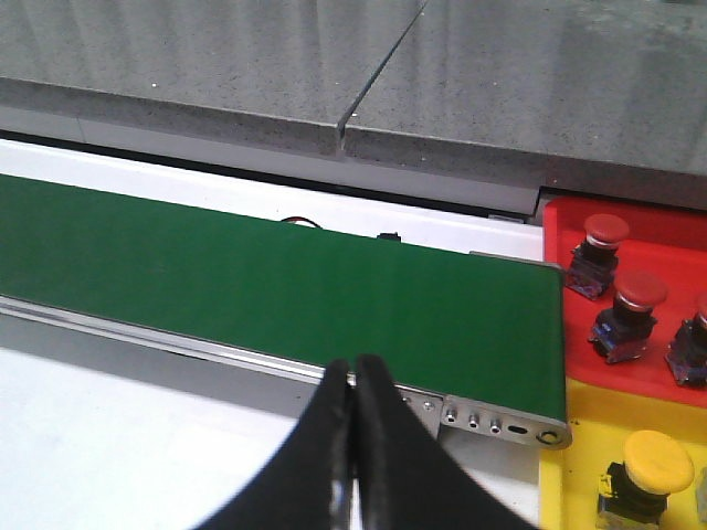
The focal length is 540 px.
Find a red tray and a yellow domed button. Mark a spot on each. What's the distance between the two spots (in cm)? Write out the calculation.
Red tray: at (666, 243), depth: about 57.8 cm
Yellow domed button: at (658, 464), depth: about 31.4 cm
Difference in the image plane: about 20.4 cm
Depth difference = 57.8 - 31.4 = 26.4 cm
Total distance = sqrt(difference in the image plane^2 + depth difference^2) = sqrt(20.4^2 + 26.4^2) = 33.4 cm
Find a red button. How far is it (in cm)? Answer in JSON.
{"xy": [604, 226], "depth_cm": 48.3}
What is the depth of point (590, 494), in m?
0.378
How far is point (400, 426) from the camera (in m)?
0.085
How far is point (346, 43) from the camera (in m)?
0.793
